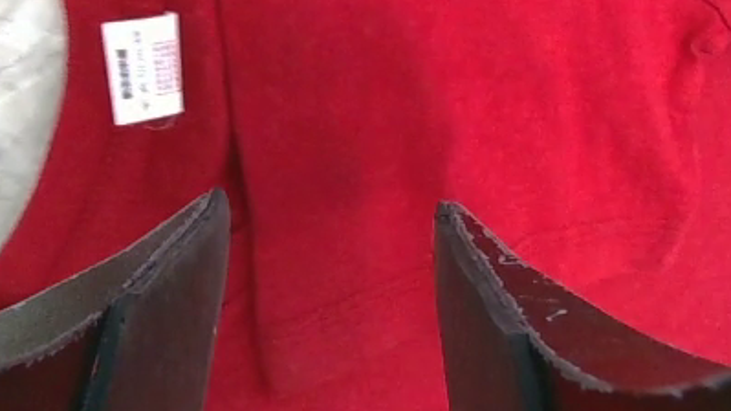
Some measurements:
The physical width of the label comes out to 18 mm.
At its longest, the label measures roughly 25 mm.
